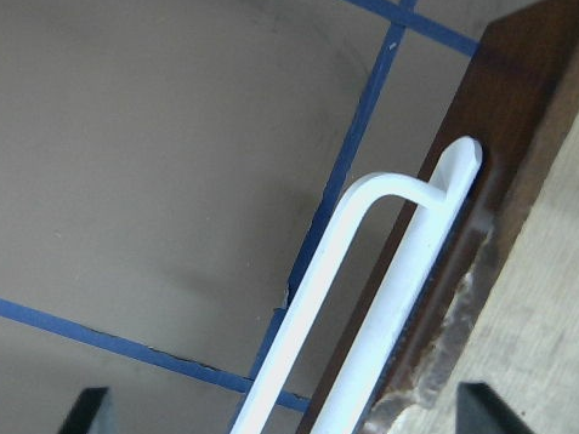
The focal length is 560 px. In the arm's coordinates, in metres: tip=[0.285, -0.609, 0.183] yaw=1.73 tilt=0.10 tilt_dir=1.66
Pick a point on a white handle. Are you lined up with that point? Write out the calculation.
White handle: pixel (438, 196)
Where the gripper would land: (229, 258)
Error right in the image ≈ 0.061 m
Error up in the image ≈ 0.052 m
Image right, in the arm's axes = (cos(yaw), sin(yaw)) = (cos(1.73), sin(1.73)) = (-0.159, 0.987)
Image up, in the arm's axes = (-sin(yaw), cos(yaw)) = (-0.987, -0.159)
Move = error right × image right + error up × image up = 0.061 × (-0.159, 0.987) + 0.052 × (-0.987, -0.159) = (-0.061, 0.052) m
Target = tip + move = (0.285, -0.609) + (-0.061, 0.052) = (0.224, -0.557) m
Length of the move = √((-0.061)² + 0.052²) = 0.080 m
Lined up (within 0.02 m)? 0.080 ≥ 0.02, so no
